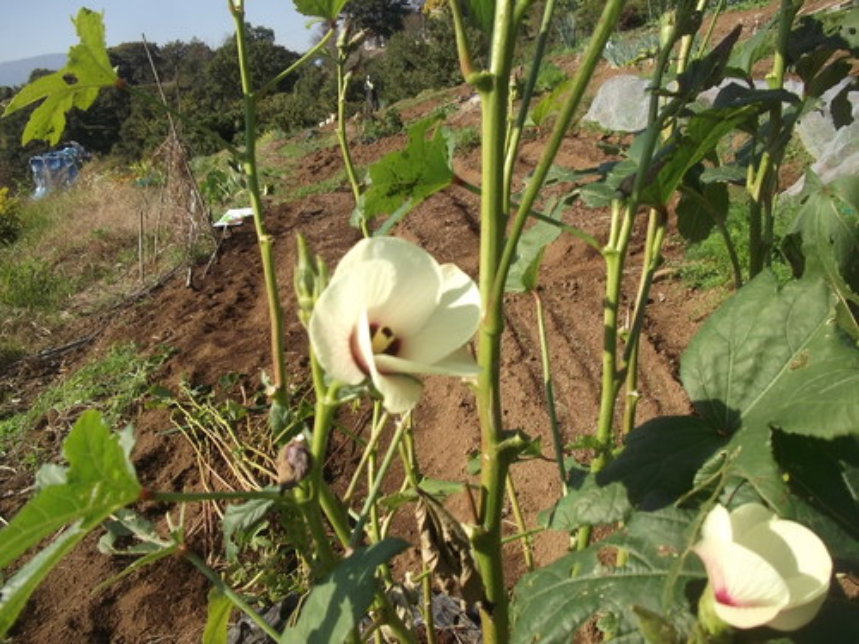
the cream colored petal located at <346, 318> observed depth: 48.1 cm
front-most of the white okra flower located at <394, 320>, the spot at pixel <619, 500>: The white okra flower located at <394, 320>
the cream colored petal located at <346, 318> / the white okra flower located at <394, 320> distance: 2.8 cm
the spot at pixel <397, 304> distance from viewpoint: 49.7 cm
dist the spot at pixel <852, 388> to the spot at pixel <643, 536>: 13.0 cm
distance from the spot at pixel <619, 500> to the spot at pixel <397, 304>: 19.3 cm
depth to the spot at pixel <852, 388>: 53.6 cm
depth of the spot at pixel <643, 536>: 54.8 cm
